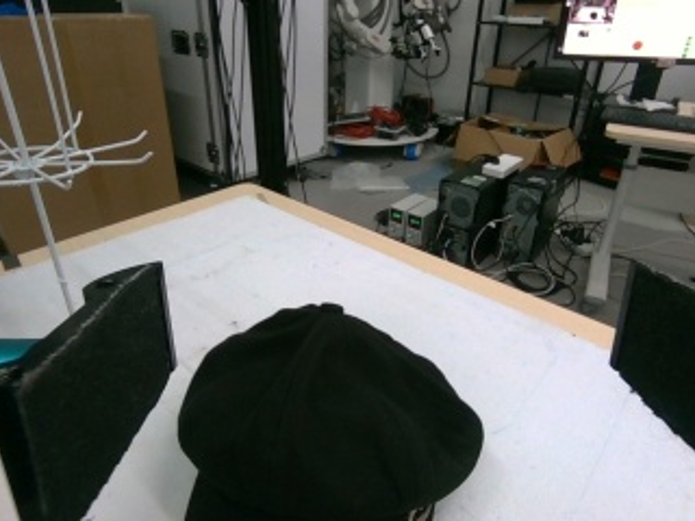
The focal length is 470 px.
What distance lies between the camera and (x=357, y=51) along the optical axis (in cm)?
303.3

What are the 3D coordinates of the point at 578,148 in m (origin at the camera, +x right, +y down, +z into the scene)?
(1.338, -0.648, 2.738)

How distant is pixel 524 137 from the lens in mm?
2665

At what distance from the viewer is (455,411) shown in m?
0.34

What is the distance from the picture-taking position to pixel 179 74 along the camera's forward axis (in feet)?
7.83

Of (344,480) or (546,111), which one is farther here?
(546,111)

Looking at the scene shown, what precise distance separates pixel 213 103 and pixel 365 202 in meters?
0.93

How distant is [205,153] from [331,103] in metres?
1.18

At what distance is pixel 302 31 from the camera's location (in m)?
2.55

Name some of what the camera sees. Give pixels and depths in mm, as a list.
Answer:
- monitor (678, 27): 1440 mm

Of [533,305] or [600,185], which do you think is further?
[600,185]

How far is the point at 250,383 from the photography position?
33.3 centimetres

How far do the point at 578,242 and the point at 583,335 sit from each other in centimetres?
169.4

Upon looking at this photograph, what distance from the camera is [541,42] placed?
10.209ft

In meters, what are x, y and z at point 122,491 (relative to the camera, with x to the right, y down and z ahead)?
(-0.170, 0.175, 0.352)

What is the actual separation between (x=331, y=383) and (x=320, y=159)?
299.5 centimetres

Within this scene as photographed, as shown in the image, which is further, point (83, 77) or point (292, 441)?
point (83, 77)

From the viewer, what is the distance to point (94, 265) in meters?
0.64
